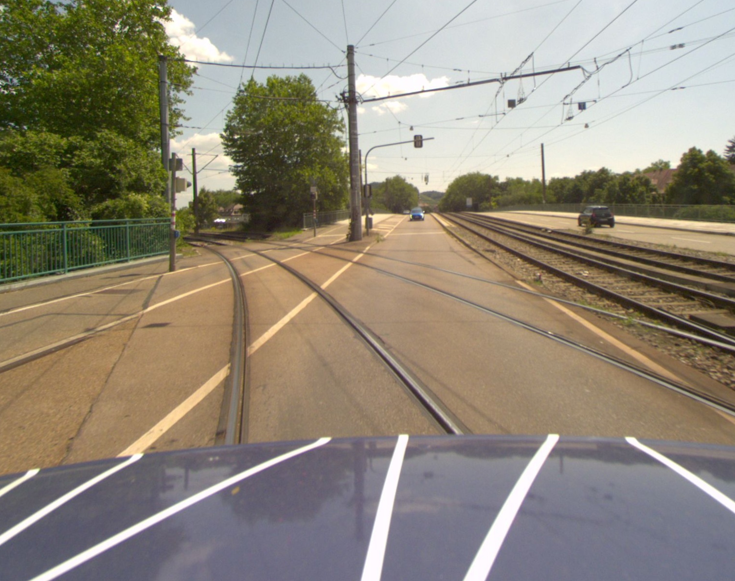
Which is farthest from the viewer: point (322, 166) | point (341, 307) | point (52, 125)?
point (322, 166)

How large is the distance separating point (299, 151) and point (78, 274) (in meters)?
32.0

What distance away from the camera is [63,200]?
1394cm

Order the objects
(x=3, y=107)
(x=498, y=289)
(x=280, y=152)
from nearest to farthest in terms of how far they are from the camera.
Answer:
(x=498, y=289)
(x=3, y=107)
(x=280, y=152)

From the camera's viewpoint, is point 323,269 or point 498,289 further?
point 323,269

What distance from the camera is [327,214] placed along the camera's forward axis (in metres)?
42.8

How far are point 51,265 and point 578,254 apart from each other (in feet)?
53.2

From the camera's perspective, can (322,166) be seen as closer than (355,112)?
No

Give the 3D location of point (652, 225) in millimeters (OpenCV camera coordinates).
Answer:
(19641, -4377, 28542)

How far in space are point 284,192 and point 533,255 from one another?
26257 mm

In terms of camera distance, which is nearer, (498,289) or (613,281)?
(498,289)

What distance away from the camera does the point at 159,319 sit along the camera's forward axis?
7.80 meters

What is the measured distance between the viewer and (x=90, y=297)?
391 inches

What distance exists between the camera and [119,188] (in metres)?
15.6

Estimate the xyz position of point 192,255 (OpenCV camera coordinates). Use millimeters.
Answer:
(-7291, -1582, 19474)

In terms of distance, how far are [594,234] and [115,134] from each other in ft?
75.8

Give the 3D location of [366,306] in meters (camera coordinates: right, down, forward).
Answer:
(0.01, 0.25, 8.02)

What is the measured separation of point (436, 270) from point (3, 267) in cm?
1034

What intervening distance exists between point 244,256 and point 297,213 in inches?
791

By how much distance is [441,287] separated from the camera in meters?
9.24

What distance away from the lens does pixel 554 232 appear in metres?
24.6

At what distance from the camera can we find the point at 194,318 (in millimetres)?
7765

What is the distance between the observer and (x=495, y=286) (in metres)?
9.06
